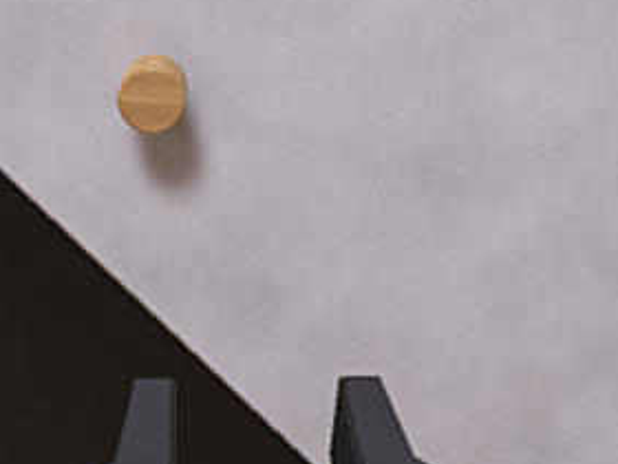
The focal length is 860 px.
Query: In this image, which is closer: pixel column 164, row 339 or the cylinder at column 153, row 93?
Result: the cylinder at column 153, row 93
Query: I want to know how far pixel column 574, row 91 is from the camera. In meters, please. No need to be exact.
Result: approximately 0.37 m
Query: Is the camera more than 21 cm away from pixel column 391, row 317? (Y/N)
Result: Y
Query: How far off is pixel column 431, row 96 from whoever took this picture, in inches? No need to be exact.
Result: approximately 14 in
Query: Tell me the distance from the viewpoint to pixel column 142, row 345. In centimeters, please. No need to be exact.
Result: approximately 117 cm
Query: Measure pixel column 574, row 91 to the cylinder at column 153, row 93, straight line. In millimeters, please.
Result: approximately 173 mm
